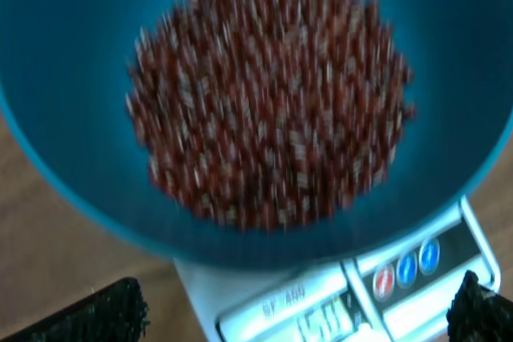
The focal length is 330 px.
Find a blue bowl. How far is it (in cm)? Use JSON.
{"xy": [58, 40], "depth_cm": 11.3}
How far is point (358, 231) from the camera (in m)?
0.111
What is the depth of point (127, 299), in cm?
8.8
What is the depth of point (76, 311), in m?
0.071
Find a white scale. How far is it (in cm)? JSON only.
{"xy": [357, 310], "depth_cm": 16.5}
